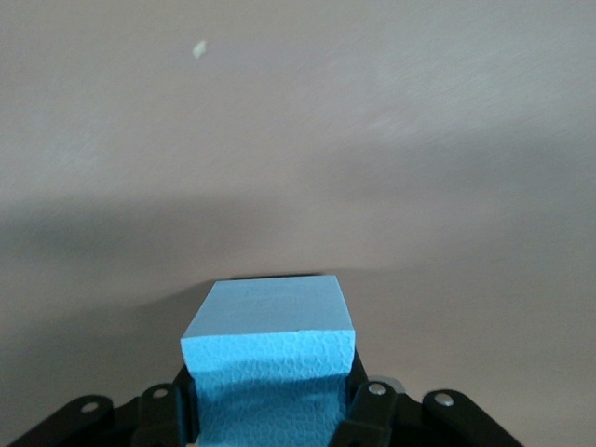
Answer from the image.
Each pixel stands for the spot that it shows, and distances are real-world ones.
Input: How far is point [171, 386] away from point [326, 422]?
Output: 0.058 metres or so.
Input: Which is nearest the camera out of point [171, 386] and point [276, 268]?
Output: The closer one is point [171, 386].
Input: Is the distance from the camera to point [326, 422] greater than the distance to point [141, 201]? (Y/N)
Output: N.
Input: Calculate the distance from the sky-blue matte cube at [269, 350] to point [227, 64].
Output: Looks like 0.130 metres.
